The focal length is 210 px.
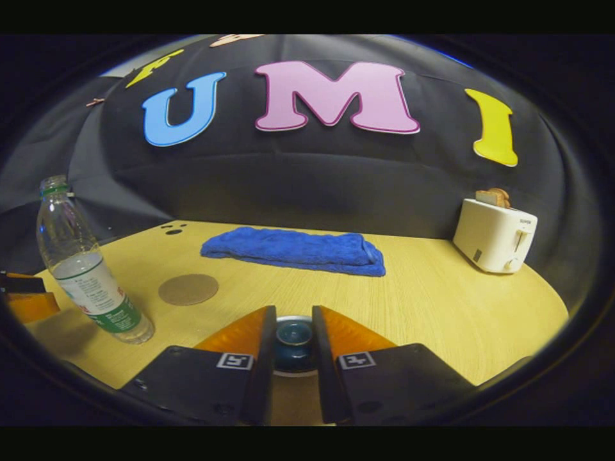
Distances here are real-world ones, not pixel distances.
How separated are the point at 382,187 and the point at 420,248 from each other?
193 millimetres

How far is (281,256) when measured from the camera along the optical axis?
15.04 inches

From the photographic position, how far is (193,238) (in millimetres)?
502

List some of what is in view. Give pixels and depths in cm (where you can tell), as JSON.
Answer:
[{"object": "lid", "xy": [293, 333]}, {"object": "blue cloth", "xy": [295, 250], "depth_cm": 39.8}, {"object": "coaster", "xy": [188, 289], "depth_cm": 27.1}, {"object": "toaster", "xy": [494, 234]}, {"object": "bench", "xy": [445, 301], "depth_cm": 24.7}]

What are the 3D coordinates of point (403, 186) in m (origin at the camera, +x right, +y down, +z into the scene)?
(0.242, -0.129, 0.481)

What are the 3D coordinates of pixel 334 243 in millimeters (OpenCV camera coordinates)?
(55, 29, 426)

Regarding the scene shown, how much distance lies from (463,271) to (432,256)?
88mm

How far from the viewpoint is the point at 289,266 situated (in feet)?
1.203

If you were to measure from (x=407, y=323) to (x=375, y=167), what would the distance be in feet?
1.305

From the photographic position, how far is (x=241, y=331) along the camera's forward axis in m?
0.096

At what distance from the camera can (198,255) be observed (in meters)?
0.402

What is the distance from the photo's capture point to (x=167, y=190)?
2.003 ft

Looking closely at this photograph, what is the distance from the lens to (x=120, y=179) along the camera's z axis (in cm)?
56.1

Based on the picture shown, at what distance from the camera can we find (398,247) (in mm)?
470

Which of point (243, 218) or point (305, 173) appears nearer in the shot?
point (305, 173)

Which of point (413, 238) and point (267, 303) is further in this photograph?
point (413, 238)

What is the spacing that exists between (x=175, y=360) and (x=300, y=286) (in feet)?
0.828

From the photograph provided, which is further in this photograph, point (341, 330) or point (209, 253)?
point (209, 253)
